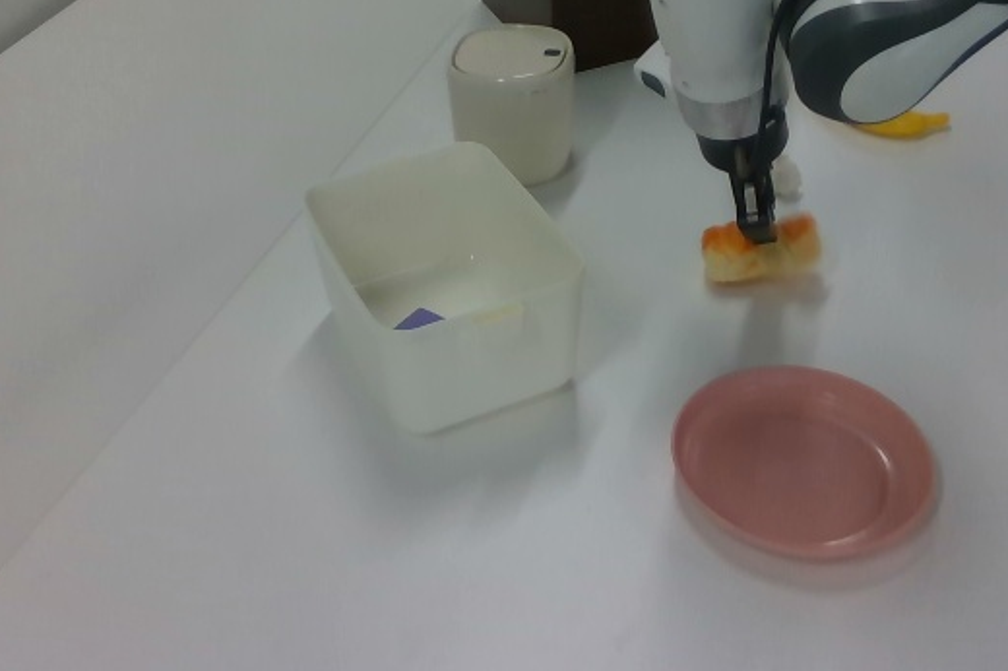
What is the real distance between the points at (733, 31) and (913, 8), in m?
0.127
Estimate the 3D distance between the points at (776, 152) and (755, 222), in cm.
6.2
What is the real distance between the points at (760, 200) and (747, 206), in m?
0.044
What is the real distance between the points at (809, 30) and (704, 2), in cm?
7.4
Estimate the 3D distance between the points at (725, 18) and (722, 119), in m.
0.108
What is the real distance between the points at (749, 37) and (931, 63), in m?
0.131
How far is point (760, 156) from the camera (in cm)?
97.6
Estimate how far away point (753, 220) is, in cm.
99.9
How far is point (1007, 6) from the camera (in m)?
0.771
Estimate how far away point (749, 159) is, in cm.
97.6
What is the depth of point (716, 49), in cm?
86.2
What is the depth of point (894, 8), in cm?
77.8
